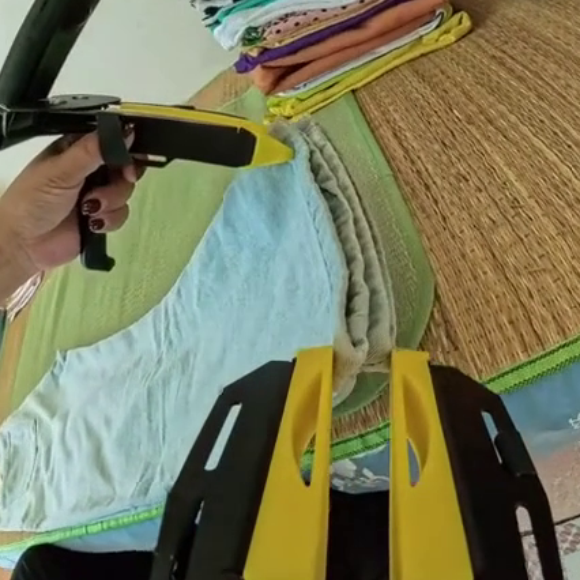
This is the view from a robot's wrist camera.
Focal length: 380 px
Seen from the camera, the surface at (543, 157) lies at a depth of 30.6 cm.
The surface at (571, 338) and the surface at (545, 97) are 29.1 cm apart.
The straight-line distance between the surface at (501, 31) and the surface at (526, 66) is 11.7 cm.
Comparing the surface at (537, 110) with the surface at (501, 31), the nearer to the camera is the surface at (537, 110).
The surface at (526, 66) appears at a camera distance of 38.0 cm.
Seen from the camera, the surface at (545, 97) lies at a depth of 34.0 cm.
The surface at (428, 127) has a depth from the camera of 42.1 cm.
